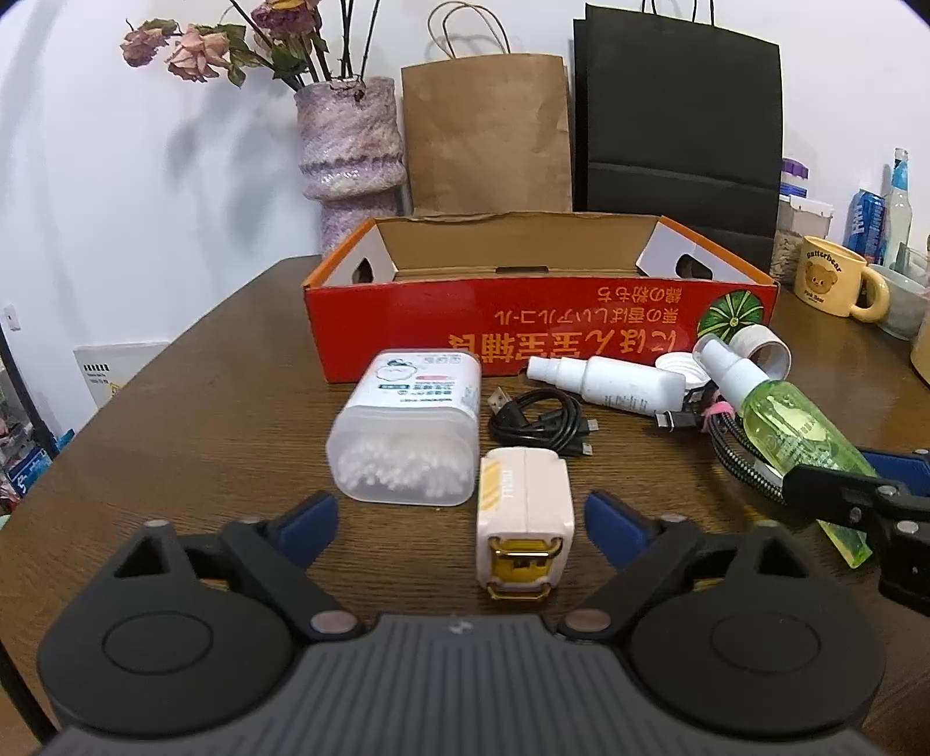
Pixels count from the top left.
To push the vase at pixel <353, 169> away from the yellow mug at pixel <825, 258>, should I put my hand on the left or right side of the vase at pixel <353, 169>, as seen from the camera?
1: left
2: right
2: right
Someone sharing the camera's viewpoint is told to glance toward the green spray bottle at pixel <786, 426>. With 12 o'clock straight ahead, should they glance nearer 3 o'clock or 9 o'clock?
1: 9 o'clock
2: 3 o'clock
2: 3 o'clock
